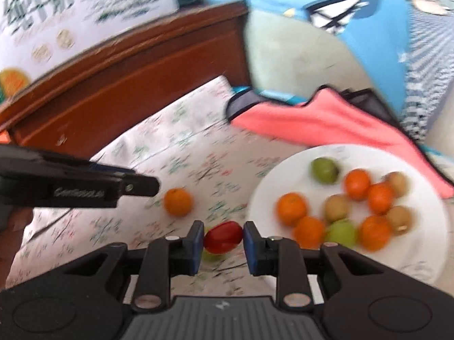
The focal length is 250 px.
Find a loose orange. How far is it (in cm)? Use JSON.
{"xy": [177, 201], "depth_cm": 26.3}
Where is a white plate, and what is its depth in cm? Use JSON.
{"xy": [429, 210], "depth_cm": 18.6}
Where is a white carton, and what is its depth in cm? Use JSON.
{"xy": [68, 6], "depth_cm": 27.2}
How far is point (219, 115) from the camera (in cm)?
42.9
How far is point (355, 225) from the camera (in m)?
0.211
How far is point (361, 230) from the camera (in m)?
0.188
